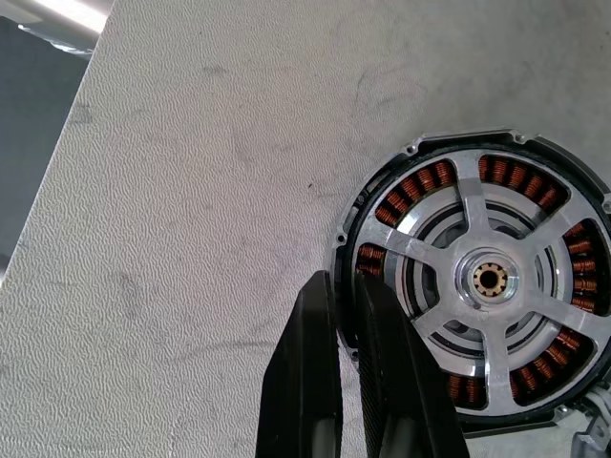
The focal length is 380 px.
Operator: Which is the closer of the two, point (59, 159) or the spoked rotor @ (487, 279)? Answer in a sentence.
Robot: Out of point (59, 159) and the spoked rotor @ (487, 279), closest to the camera is the spoked rotor @ (487, 279).
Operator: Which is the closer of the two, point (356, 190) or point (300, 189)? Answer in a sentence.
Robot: Out of point (356, 190) and point (300, 189), closest to the camera is point (356, 190).
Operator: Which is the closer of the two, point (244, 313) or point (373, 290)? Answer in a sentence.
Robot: Out of point (244, 313) and point (373, 290), closest to the camera is point (373, 290).
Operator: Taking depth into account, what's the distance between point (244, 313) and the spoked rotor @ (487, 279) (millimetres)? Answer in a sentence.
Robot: The distance from point (244, 313) to the spoked rotor @ (487, 279) is 78 mm.
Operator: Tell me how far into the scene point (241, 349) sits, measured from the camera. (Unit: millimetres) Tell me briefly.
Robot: The z-distance from the camera to point (241, 349) is 130 mm.
